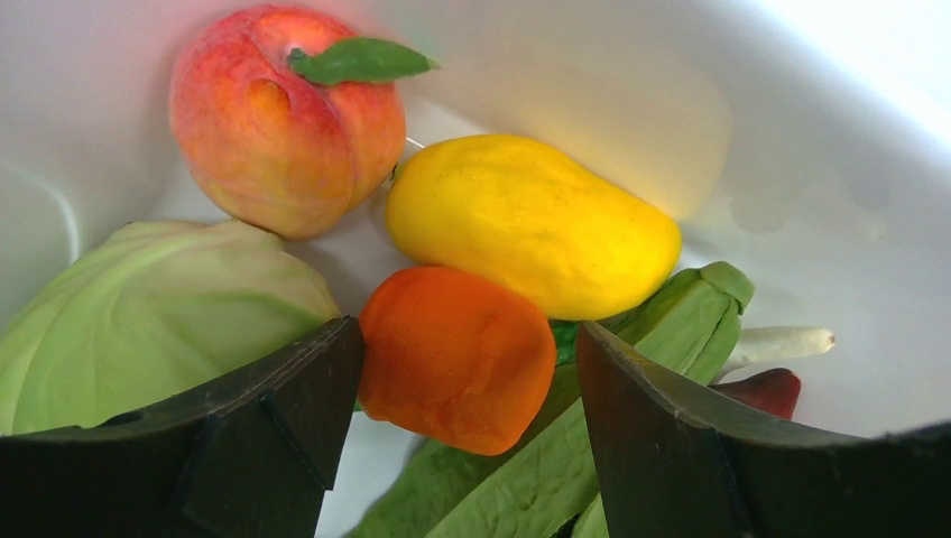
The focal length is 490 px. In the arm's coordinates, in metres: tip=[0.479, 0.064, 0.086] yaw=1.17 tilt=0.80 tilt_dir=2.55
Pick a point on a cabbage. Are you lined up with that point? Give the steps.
Cabbage: pixel (146, 303)
Spot straight below the gripper: (466, 328)
Error right in the image ~ -0.082 m
Error up in the image ~ 0.012 m
Image right, in the arm's axes = (cos(yaw), sin(yaw)) = (cos(1.17), sin(1.17)) = (0.390, 0.921)
Image up, in the arm's axes = (-sin(yaw), cos(yaw)) = (-0.921, 0.390)
Move = error right * image right + error up * image up = -0.082 * (0.390, 0.921) + 0.012 * (-0.921, 0.390) = (-0.043, -0.071) m
Target = tip + move = (0.479, 0.064) + (-0.043, -0.071) = (0.436, -0.007) m
Distance to move = sqrt((-0.043)**2 + (-0.071)**2) = 0.083 m
Lined up (within 0.02 m)? 0.083 >= 0.02, so no
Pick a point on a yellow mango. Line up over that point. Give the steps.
Yellow mango: pixel (533, 223)
Spot straight below the gripper: (466, 328)
Error right in the image ~ 0.027 m
Error up in the image ~ 0.032 m
Image right, in the arm's axes = (cos(yaw), sin(yaw)) = (cos(1.17), sin(1.17)) = (0.390, 0.921)
Image up, in the arm's axes = (-sin(yaw), cos(yaw)) = (-0.921, 0.390)
Move = error right * image right + error up * image up = 0.027 * (0.390, 0.921) + 0.032 * (-0.921, 0.390) = (-0.019, 0.037) m
Target = tip + move = (0.479, 0.064) + (-0.019, 0.037) = (0.460, 0.101) m
Distance to move = sqrt((-0.019)**2 + 0.037**2) = 0.042 m
Lined up already (within 0.02 m)? 0.042 >= 0.02, so no
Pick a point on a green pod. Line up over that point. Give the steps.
Green pod: pixel (673, 325)
Spot straight below the gripper: (466, 328)
Error right in the image ~ 0.087 m
Error up in the image ~ -0.008 m
Image right, in the arm's axes = (cos(yaw), sin(yaw)) = (cos(1.17), sin(1.17)) = (0.390, 0.921)
Image up, in the arm's axes = (-sin(yaw), cos(yaw)) = (-0.921, 0.390)
Move = error right * image right + error up * image up = 0.087 * (0.390, 0.921) + (-0.008) * (-0.921, 0.390) = (0.041, 0.077) m
Target = tip + move = (0.479, 0.064) + (0.041, 0.077) = (0.520, 0.141) m
Distance to move = sqrt(0.041**2 + 0.077**2) = 0.087 m
Lined up already (within 0.02 m)? 0.087 >= 0.02, so no
